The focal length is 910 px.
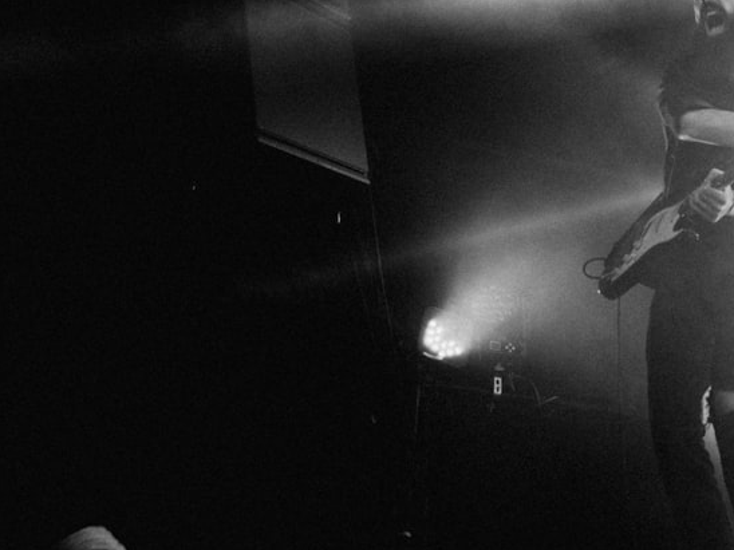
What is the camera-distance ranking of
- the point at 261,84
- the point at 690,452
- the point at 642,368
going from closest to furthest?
the point at 690,452 < the point at 261,84 < the point at 642,368

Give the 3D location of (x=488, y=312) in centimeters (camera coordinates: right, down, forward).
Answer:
(76, 24, 565)

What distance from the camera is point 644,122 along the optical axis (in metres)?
6.40

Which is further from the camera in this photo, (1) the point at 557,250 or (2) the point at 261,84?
(1) the point at 557,250

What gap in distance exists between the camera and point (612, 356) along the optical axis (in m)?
5.98

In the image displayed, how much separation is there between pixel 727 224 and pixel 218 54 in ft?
9.69

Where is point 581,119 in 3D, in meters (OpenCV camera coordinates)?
(1.55, -1.12, 6.38)

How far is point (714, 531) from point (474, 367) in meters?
2.81

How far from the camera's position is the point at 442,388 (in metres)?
5.33

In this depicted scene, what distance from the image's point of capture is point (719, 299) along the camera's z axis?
296 centimetres

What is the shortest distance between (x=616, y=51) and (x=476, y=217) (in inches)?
59.6

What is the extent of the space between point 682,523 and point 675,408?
1.19 ft

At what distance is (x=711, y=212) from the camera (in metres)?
3.00

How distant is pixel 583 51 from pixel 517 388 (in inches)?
92.3

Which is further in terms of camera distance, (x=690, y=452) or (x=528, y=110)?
(x=528, y=110)

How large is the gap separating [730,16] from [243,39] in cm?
266

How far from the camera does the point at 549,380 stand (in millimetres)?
5679

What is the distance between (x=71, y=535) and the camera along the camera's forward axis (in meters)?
2.45

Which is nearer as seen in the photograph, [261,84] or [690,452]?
[690,452]

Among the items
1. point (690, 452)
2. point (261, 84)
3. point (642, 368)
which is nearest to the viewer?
point (690, 452)

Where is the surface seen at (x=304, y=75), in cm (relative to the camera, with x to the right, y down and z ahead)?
(-35, -115, 528)

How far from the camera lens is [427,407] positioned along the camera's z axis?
524cm

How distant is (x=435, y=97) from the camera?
6030mm
